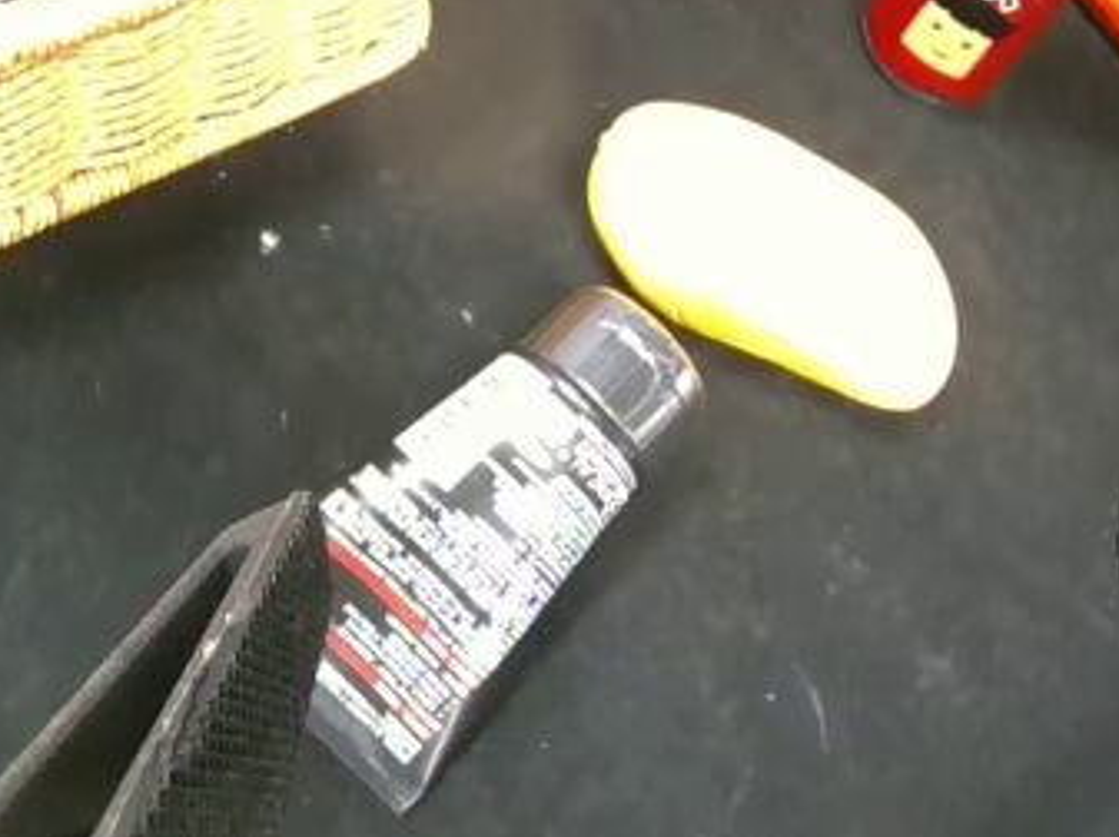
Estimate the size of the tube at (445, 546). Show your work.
Actual span ≈ 13.1 cm
Opposite edges: (312, 733), (624, 299)
Apparent span = √((624 - 312)² + (733 - 299)²) = 535 px
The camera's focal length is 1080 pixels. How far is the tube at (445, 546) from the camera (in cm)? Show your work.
Distance from the camera = focal length × actual span / apparent span = 1080 × 13.1 / 535 = 26.4 cm
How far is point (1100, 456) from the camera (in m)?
0.366
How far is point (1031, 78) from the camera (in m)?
0.416
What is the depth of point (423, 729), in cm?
25.6
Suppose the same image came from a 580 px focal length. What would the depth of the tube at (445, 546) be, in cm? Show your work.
Distance from the camera = focal length × actual span / apparent span = 580 × 13.1 / 535 = 14.2 cm
